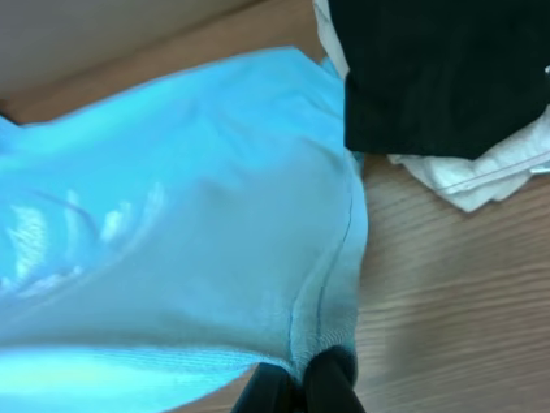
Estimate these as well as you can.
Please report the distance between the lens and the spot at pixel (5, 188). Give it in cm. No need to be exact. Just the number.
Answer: 55
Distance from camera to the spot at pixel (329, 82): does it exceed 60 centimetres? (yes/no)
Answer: no
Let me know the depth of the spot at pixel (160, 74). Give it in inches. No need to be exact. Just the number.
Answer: 21
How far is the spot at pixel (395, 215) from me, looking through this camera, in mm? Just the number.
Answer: 442
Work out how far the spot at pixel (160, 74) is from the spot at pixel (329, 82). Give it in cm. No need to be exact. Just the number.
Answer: 23
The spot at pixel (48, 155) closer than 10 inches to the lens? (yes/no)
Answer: no
